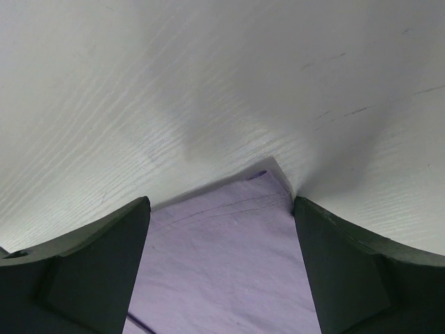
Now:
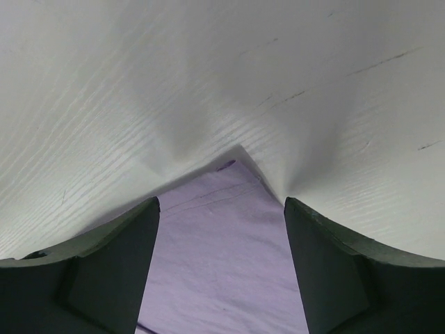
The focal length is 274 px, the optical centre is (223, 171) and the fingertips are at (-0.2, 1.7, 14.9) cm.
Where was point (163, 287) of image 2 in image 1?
[178, 294]
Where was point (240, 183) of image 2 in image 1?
[269, 194]
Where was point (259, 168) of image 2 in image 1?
[288, 180]
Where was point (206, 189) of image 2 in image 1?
[234, 198]
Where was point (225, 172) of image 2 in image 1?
[255, 181]
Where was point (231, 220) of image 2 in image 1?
[255, 232]
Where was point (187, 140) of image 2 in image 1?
[220, 148]
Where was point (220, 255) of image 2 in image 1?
[240, 267]
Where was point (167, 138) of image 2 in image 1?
[196, 145]
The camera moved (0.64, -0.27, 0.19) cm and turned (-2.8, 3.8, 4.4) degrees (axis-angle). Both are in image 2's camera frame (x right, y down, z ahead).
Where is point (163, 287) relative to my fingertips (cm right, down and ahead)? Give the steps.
In image 1: (178, 294)
Lens distortion: small
Corrected for the turn = (178, 294) rotated by (2.8, -3.8, -4.4) degrees = (169, 283)
Disparity in x = 169 - 163 = 6 px, too small to triangulate
Estimated depth: about 26.0 cm
Right of the camera = (x - centre x) * depth / focal length = (163 - 223) * 26.0 / 274 = -5.7 cm
Down from the camera = (y - centre y) * depth / focal length = (287 - 171) * 26.0 / 274 = 11.0 cm
Offset = (right, down, depth) - fingertips = (-5.7, 11.0, 26.0) - (-0.2, 1.7, 14.9) = (-5.5, 9.3, 11.1) cm
Would closing now pinch that exact spot? no
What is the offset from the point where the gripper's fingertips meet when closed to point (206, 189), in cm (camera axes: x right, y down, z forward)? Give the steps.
In image 1: (234, 198)
Lens distortion: small
Corrected for the turn = (234, 198) rotated by (2.8, -3.8, -4.4) degrees = (217, 184)
Disparity in x = 217 - 206 = 11 px
Pixels from centre = 217 - 223 = -6 px
Depth = (focal length * move right - pixels from centre * move ahead) / disparity = (274 * 0.64 - (-6) * 0.19) / 11 = (175.36 - (-1.14)) / 11 = 176.5 / 11 = 16.0 cm
Right of the camera = (x - centre x) * depth / focal length = (206 - 223) * 16.0 / 274 = -1.0 cm
Down from the camera = (y - centre y) * depth / focal length = (189 - 171) * 16.0 / 274 = 1.1 cm
Offset = (right, down, depth) - fingertips = (-1.0, 1.1, 16.0) - (-0.2, 1.7, 14.9) = (-0.8, -0.6, 1.1) cm
Would closing now pinch that exact spot? maybe
